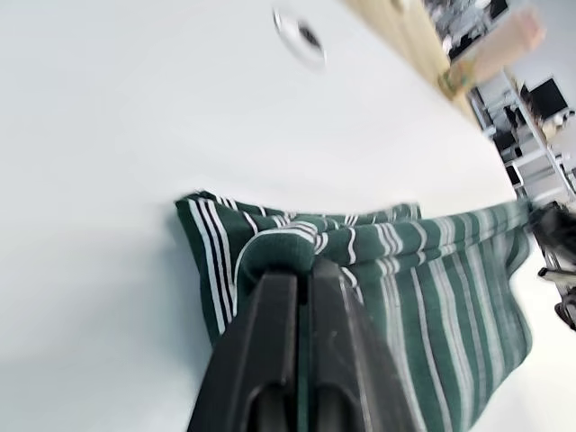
Need depth of the point at (370, 208) from the camera. About 23.6 centimeters from the camera.
the camera and the point at (261, 256) more than 4 centimeters apart? Yes.
The point at (235, 194) or the point at (387, 201), which one's closer? The point at (235, 194) is closer to the camera.
What distance is the point at (44, 248) from the camera at? Depth: 9.8 centimeters.
camera to the point at (516, 346) distance pls Maybe 27.3 centimeters.
For this image, determine the depth of the point at (206, 212). The point at (206, 212) sits about 13.1 centimeters away.
how far between the point at (235, 194) and the point at (516, 346) ~31.3 centimeters
Roughly how far is the point at (44, 248) from the point at (206, 212) in the actual scene? My estimate is 6.0 centimeters.
